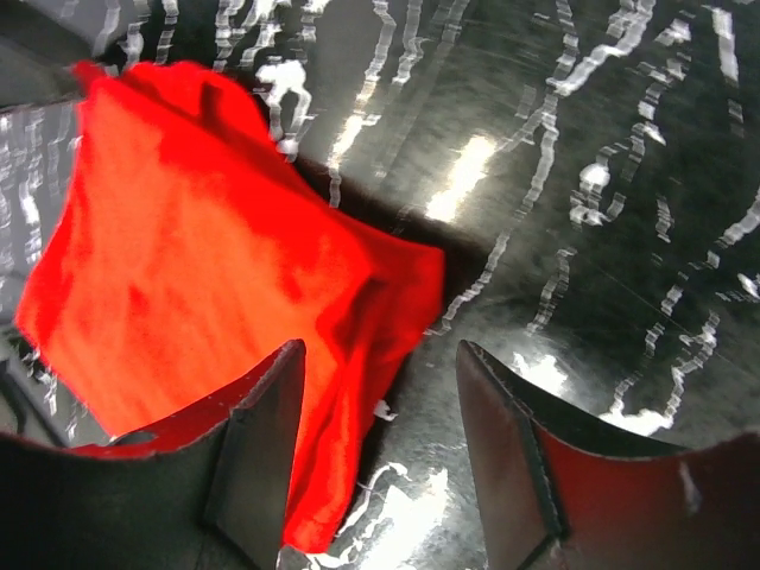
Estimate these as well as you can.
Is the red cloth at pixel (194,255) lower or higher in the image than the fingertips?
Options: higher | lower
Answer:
higher
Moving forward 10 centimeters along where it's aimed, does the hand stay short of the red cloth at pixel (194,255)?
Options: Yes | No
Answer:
No
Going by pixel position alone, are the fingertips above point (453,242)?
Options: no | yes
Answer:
no
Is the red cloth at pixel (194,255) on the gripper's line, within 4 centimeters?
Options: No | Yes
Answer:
No
